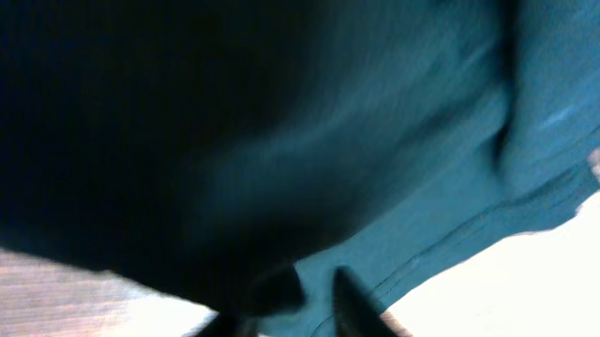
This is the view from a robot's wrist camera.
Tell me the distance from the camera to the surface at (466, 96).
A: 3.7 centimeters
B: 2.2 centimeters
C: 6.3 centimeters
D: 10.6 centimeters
D: 10.6 centimeters
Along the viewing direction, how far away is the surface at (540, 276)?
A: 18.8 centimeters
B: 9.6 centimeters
A: 18.8 centimeters
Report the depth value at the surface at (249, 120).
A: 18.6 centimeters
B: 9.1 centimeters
B: 9.1 centimeters
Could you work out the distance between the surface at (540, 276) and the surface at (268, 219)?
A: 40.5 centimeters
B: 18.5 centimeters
B: 18.5 centimeters
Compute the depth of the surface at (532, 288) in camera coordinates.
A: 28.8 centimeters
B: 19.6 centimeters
B: 19.6 centimeters
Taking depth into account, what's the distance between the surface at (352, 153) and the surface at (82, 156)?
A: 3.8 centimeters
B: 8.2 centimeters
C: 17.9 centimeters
B: 8.2 centimeters
